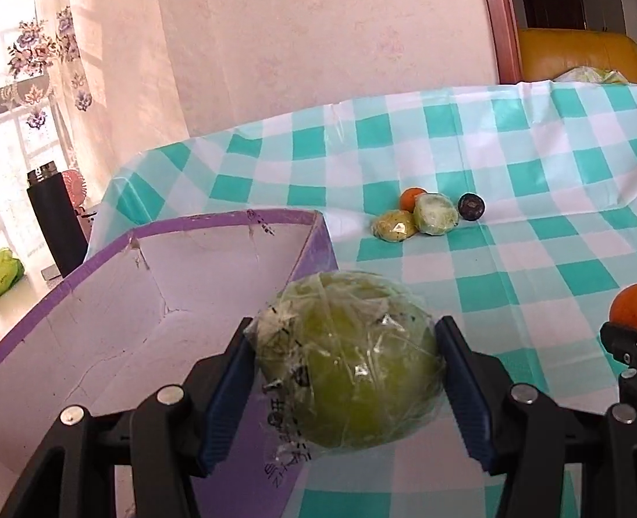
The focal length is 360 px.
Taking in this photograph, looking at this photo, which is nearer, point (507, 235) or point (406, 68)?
point (507, 235)

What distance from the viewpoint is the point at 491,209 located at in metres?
0.457

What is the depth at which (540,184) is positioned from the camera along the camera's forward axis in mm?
446

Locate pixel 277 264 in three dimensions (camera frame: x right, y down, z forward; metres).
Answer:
(-0.039, 0.005, 0.336)

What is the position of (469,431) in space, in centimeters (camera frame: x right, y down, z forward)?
(3.6, 4.3, 7.5)

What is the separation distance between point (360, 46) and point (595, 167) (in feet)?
2.196

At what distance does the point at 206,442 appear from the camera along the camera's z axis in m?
0.066

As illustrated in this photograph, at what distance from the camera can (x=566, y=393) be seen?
19.9 cm

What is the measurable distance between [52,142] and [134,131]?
1.506 ft

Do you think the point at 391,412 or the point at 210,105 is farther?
the point at 210,105

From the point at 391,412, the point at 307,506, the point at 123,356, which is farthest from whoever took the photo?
the point at 123,356

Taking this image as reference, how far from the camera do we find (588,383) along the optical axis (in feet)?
0.647

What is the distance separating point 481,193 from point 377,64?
554 mm

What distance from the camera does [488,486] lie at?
0.550ft

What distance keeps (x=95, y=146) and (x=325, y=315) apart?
1195 mm

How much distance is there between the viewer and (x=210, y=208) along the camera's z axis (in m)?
0.481

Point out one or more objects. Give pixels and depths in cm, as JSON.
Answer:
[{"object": "open purple box", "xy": [59, 295], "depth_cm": 29.0}]

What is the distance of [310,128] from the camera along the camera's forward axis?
0.576 meters
